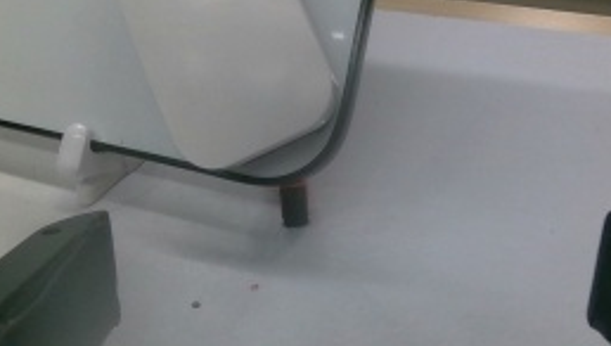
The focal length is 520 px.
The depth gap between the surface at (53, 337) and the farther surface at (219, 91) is 11.2 centimeters.
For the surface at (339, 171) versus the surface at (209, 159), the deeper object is the surface at (339, 171).
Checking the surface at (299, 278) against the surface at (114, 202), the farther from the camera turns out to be the surface at (114, 202).
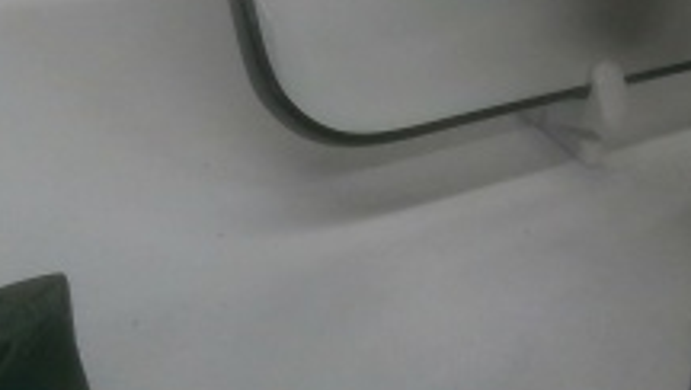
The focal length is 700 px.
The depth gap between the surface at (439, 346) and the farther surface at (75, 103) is 5.9 centimeters.
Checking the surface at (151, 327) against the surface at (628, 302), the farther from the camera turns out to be the surface at (628, 302).
